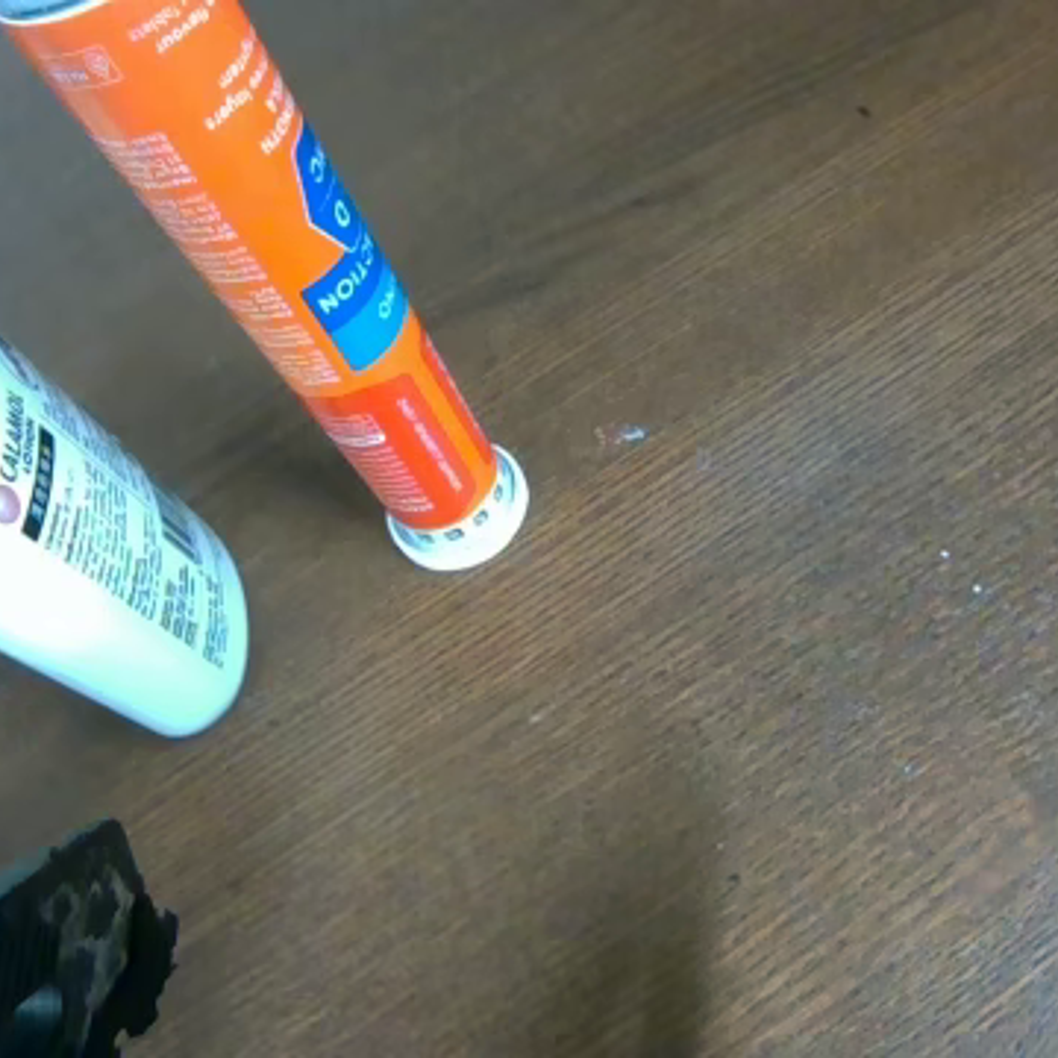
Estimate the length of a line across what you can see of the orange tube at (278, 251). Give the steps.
Real size ≈ 2.7 cm
Opposite edges: (220, 296), (351, 196)
Apparent size = √((351 − 220)² + (296 − 196)²) = 165 px
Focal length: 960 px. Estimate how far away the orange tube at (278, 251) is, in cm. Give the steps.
Distance = focal length × real size ÷ apparent size = 960 × 2.7 ÷ 165 = 15.7 cm
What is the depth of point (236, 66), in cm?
12.8
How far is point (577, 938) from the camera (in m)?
0.18
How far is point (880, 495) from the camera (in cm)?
21.1
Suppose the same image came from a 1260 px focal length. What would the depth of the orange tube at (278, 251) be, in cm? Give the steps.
Distance = focal length × real size ÷ apparent size = 1260 × 2.7 ÷ 165 = 20.6 cm
